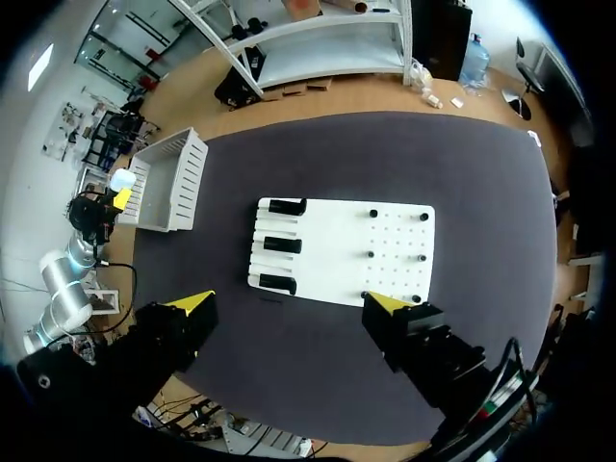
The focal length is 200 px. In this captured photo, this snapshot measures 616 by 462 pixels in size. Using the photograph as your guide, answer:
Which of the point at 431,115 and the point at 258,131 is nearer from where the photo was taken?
the point at 431,115

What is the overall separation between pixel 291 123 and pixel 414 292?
0.383 metres

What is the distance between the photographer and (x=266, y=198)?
1.186ft

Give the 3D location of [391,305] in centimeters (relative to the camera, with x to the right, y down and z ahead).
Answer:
(4.3, 3.7, 8.0)

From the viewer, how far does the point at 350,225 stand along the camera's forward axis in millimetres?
302

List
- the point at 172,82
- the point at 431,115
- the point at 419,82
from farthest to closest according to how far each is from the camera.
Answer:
the point at 172,82
the point at 419,82
the point at 431,115

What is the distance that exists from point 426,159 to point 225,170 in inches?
15.80

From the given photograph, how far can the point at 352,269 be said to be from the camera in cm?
29.0

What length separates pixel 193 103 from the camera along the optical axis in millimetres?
1836

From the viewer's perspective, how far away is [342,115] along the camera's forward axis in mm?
348

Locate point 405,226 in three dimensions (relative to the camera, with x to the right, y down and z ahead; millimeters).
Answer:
(163, 3, 273)

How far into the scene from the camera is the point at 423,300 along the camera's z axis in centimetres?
24.4

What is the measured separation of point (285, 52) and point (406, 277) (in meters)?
1.876

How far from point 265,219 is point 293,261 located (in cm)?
8.9

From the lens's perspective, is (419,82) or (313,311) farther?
(419,82)

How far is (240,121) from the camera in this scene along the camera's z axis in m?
1.467

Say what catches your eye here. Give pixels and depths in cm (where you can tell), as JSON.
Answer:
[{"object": "board", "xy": [337, 261], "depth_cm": 30.1}, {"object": "case", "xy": [121, 179]}, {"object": "box", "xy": [174, 184], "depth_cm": 35.9}]

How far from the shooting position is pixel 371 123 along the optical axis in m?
0.325
